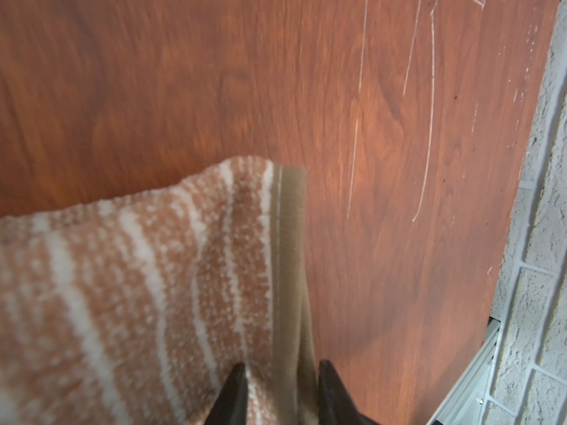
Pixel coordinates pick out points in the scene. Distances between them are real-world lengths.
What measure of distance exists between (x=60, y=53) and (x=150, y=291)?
0.193 ft

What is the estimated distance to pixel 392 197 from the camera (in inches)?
6.57

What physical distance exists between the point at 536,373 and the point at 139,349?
62.4cm

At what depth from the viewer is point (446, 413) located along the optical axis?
0.368 m

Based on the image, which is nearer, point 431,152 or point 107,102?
point 107,102

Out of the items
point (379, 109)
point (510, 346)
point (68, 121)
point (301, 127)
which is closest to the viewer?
point (68, 121)

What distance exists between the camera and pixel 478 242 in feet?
0.951

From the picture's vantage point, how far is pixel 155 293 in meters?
0.077

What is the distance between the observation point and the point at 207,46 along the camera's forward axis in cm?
8.5

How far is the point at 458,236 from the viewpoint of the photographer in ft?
0.813

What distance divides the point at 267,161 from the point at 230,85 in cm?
2.6

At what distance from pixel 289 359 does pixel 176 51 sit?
0.100 m

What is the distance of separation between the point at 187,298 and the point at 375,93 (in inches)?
4.77

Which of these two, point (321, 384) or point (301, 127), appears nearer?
point (321, 384)

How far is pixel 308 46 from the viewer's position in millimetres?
107

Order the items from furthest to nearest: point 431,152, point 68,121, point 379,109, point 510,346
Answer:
point 510,346 > point 431,152 > point 379,109 > point 68,121

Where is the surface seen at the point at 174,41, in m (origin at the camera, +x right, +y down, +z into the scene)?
(-0.031, -0.046, 0.080)

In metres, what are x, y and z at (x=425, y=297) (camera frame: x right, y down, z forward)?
(0.119, 0.067, 0.232)

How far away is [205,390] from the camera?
9.3 centimetres

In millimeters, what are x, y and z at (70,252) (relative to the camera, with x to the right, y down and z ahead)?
(-50, 9, 66)

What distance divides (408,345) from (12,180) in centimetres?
26.3

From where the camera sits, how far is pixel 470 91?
7.87 inches
